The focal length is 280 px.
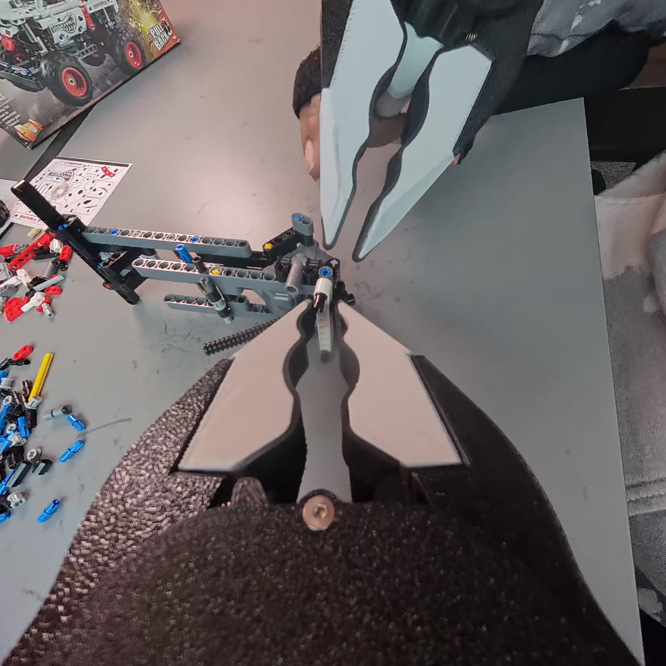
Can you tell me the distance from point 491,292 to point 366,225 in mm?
108

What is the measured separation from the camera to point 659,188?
19.6 cm

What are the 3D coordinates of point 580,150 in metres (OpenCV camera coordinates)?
(0.189, -0.140, 0.214)

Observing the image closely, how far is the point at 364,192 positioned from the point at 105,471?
288mm

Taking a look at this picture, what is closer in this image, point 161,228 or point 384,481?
point 384,481

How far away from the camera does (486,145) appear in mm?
234

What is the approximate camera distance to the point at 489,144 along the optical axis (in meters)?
0.234

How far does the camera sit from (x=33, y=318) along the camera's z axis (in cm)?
26.0

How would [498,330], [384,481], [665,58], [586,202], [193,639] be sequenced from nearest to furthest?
[193,639] → [384,481] → [498,330] → [586,202] → [665,58]

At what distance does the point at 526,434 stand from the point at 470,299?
8.7 cm

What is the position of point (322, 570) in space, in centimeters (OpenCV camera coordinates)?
(-0.2, 3.8, 4.5)

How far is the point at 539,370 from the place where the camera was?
0.163 meters

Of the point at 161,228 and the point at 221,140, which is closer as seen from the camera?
the point at 161,228

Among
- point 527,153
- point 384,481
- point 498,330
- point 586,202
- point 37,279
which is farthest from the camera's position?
point 37,279

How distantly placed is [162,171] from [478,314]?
0.352 metres

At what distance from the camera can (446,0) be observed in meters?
0.119

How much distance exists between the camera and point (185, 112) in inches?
13.55

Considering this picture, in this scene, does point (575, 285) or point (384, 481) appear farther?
point (575, 285)

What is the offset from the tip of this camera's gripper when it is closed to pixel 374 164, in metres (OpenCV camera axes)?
(0.037, -0.137, 0.098)

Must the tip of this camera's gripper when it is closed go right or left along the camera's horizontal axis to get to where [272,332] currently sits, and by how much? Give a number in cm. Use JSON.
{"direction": "left", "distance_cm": 2.4}

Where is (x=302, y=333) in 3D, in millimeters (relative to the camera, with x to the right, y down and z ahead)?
(-12, 0, 110)

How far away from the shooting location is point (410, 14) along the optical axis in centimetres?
12.6

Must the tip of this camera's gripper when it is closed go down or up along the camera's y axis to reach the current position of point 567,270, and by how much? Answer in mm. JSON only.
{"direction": "up", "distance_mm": 26}

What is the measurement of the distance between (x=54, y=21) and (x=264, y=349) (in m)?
0.531

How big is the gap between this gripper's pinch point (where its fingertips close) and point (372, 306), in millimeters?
55

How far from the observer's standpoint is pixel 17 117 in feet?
1.164
